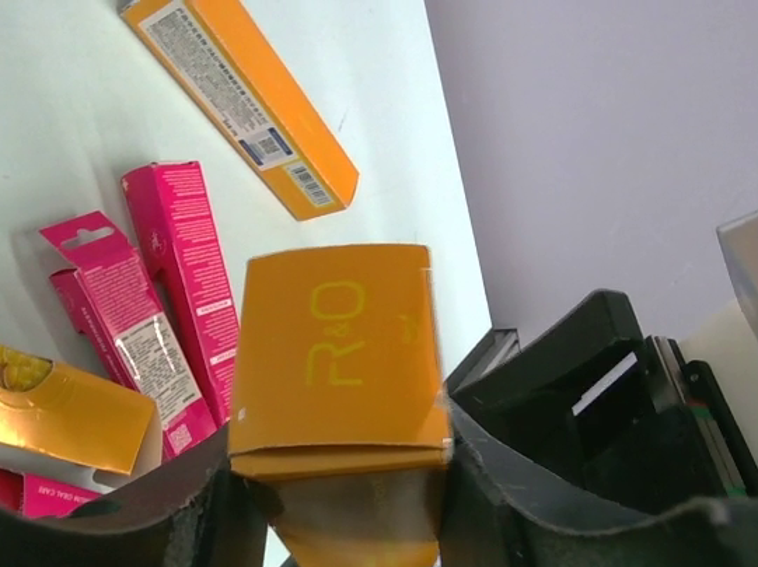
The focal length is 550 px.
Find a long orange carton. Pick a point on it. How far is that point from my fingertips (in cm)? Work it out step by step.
Where the fingertips would meet: pixel (351, 405), depth: about 14.9 cm
Long orange carton: pixel (243, 98), depth: about 35.3 cm
Ahead = object depth - fingertip depth = 35.3 - 14.9 = 20.4 cm
Right of the fingertips: about -7.3 cm
Down from the fingertips: about -17.4 cm
Distance = sqrt(ahead^2 + right^2 + down^2) = sqrt(20.4^2 + (-7.3)^2 + (-17.4)^2) = 27.8 cm
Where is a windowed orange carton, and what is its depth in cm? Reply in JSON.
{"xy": [18, 399], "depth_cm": 22.0}
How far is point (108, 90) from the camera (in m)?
0.312
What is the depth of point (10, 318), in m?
0.264
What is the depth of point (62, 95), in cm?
29.0
